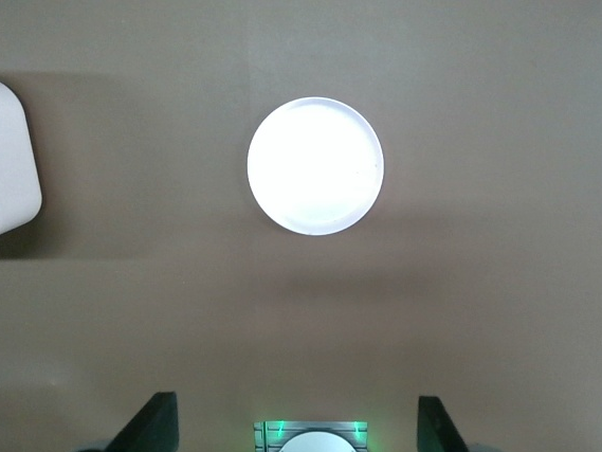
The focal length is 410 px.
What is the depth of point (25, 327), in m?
0.66
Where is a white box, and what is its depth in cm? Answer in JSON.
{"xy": [14, 191], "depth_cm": 51.2}
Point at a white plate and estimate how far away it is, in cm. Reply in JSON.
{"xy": [315, 152], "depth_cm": 56.7}
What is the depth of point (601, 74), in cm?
53.4
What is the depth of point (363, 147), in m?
0.56
